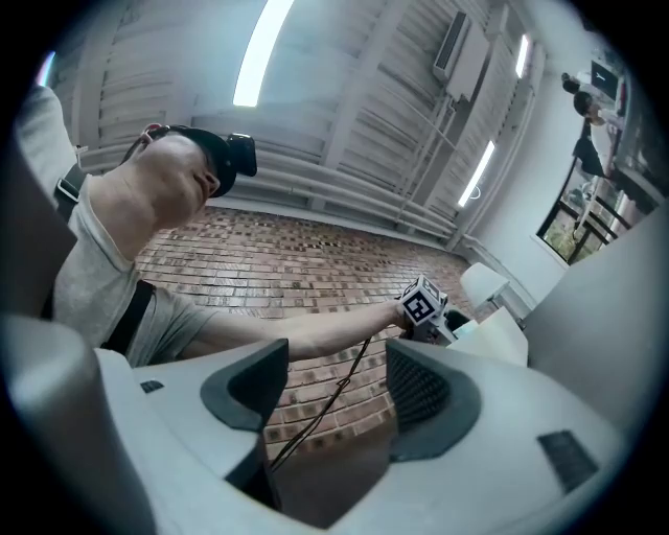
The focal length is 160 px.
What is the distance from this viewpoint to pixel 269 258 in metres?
0.910

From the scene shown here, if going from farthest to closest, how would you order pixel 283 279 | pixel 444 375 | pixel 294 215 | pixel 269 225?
pixel 294 215
pixel 269 225
pixel 283 279
pixel 444 375

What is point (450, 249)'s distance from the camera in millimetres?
2622

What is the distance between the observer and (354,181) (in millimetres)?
1508

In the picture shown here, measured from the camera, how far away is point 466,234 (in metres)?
2.408

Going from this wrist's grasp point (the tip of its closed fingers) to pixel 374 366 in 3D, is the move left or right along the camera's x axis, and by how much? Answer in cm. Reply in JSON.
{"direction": "right", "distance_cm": 17.9}

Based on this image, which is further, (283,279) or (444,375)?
(283,279)

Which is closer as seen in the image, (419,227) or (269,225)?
(269,225)

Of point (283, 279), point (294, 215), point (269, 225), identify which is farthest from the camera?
point (294, 215)

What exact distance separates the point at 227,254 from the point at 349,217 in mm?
1579

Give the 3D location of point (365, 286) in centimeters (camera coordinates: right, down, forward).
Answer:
(19.7, 14.2, 102.8)

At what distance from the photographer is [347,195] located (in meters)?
1.542

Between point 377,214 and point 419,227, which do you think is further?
point 419,227

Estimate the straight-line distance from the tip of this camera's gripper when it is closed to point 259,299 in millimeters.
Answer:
684

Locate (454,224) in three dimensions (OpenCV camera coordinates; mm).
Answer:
(2307, -806, 2601)

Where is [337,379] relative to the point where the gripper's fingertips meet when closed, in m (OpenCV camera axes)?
(0.013, 0.385, 0.421)

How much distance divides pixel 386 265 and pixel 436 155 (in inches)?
73.07

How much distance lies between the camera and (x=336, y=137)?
1.317m

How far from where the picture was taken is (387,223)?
2.288 m

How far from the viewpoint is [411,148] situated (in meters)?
1.656

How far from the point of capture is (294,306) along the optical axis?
0.730m

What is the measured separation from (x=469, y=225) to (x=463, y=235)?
231 mm

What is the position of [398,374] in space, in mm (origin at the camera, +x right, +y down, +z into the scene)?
(35, 60, 73)

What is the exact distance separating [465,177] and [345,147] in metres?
2.225

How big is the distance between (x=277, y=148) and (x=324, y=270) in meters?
1.355

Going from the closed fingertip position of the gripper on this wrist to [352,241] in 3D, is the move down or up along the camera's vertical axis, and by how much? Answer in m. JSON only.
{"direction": "up", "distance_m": 0.273}

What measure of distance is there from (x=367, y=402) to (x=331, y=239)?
1.149 m
